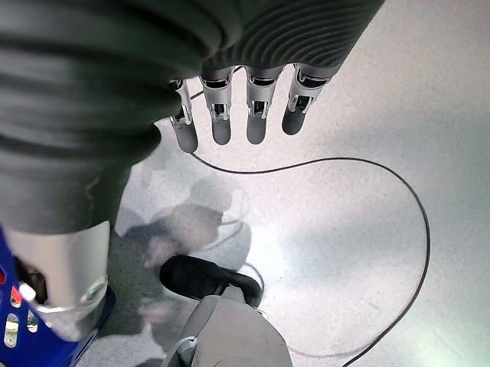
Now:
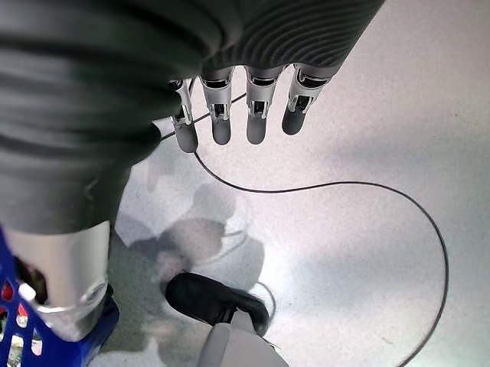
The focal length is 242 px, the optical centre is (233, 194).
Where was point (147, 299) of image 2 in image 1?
[142, 283]
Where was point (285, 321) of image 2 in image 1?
[276, 294]
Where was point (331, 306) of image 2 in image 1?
[320, 277]
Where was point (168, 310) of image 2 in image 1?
[163, 292]
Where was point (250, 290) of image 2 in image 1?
[242, 267]
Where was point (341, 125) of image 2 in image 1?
[321, 102]
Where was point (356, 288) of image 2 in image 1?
[342, 259]
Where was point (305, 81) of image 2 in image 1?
on the gripper
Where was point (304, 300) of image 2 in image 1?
[293, 274]
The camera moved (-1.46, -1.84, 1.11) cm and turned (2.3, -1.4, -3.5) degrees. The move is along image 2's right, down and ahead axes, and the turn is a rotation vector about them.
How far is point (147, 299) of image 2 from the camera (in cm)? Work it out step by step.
Same point in image 1: (142, 283)
Lens distortion: small
With the camera's turn undone = (142, 283) rotated by (-2.3, 1.4, 3.5) degrees = (142, 288)
Shift in y = 288 − 299 = -11 px
Pixels from centre = 288 − 194 = 94 px
Depth = (focal length × move down − pixels from centre × move ahead) ÷ shift = (242 × (-1.84) − 94 × 1.11) ÷ (-11) = (-445.28 − 104.34) ÷ (-11) = -549.62 ÷ (-11) = 50.0 cm
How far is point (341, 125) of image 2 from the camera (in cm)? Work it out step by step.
Same point in image 1: (321, 102)
Lens distortion: small
With the camera's turn undone = (321, 102) rotated by (-2.3, 1.4, 3.5) degrees = (332, 118)
Shift in x = 332 − 341 = -9 px, too small to triangulate
Depth by eye ≈ 53.6 cm
